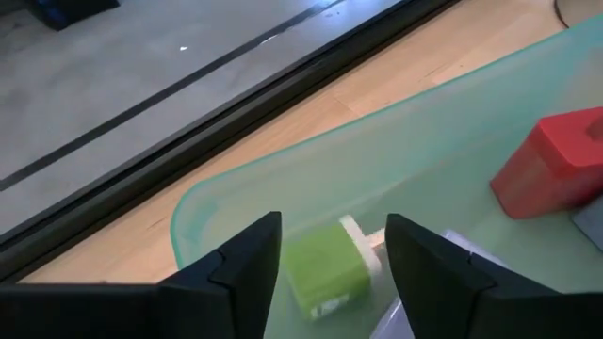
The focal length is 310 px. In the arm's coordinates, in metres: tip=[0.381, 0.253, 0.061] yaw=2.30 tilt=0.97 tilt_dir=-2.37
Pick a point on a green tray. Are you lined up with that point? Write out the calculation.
Green tray: at (409, 163)
Spot straight below the gripper: (332, 256)
Gap right in the picture ≈ 0.053 m
Gap up in the picture ≈ 0.070 m
Picture right, in the arm's axes = (cos(yaw), sin(yaw)) = (cos(2.30), sin(2.30)) = (-0.666, 0.746)
Picture up, in the arm's axes = (-sin(yaw), cos(yaw)) = (-0.746, -0.666)
Move = gap right · picture right + gap up · picture up = 0.053 · (-0.666, 0.746) + 0.070 · (-0.746, -0.666) = (-0.088, -0.007) m
New position = tip + move = (0.381, 0.253) + (-0.088, -0.007) = (0.293, 0.246) m
Distance to move = √((-0.088)² + (-0.007)²) = 0.088 m
Lined up (within 0.02 m)? 0.088 ≥ 0.02, so no
